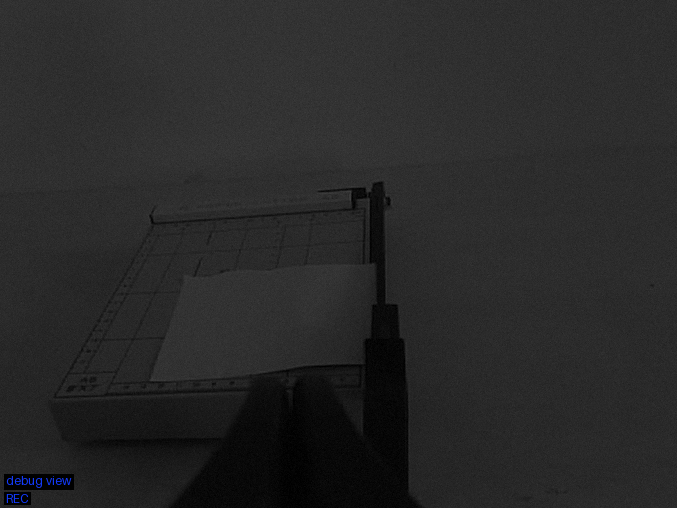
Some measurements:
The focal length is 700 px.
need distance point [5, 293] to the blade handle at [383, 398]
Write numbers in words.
Fifteen inches

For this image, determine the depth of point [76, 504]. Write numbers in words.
Fifteen inches

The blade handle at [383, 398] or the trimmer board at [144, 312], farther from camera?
The trimmer board

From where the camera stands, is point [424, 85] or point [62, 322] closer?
Point [62, 322]

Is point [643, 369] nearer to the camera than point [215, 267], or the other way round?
Point [643, 369]

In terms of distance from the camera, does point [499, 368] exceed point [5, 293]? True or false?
False

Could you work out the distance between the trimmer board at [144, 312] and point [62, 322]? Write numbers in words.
Four inches

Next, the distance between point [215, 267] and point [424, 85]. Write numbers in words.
Eleven inches

